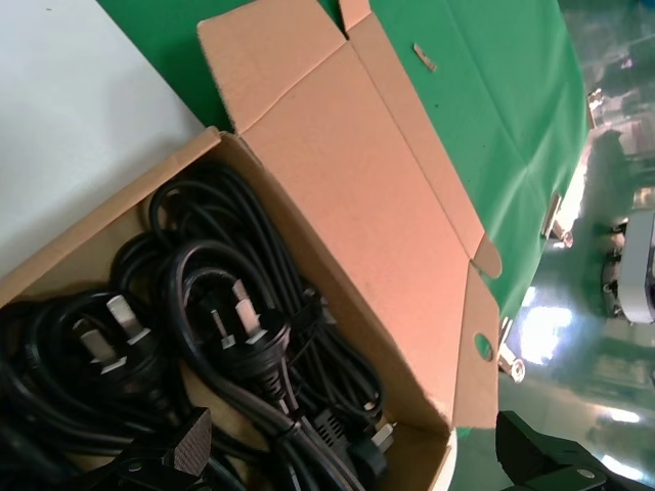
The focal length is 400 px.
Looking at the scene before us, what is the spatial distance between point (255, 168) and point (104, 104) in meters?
0.08

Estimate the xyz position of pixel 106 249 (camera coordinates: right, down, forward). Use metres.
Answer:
(-0.104, 0.001, 0.186)

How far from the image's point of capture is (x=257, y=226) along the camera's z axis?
0.20 metres

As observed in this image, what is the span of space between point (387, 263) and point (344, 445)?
4.54 inches

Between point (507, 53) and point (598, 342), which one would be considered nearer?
point (507, 53)

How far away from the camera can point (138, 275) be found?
18.9cm

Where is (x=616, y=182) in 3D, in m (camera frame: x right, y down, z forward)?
(2.527, -0.576, 3.494)

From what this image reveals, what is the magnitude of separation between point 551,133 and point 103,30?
54.7cm

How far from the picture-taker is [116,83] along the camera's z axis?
0.636 feet

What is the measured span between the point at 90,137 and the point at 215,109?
69 mm

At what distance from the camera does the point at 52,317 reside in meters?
0.16

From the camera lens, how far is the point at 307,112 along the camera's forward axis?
23.2cm

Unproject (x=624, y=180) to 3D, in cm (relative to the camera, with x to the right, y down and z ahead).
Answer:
(270.8, -61.9, 363.8)

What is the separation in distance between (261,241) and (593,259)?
3.58m

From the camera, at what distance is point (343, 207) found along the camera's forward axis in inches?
9.31

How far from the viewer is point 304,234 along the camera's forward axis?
20.4cm

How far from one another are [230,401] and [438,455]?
0.16 m

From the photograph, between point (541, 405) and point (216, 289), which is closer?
point (216, 289)

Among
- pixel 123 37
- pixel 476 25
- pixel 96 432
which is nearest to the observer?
pixel 96 432

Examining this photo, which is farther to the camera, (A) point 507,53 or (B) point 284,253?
(A) point 507,53

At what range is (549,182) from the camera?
0.54 m

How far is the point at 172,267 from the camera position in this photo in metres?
0.17

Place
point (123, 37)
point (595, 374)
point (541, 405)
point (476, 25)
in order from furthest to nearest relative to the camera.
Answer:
point (595, 374) → point (541, 405) → point (476, 25) → point (123, 37)
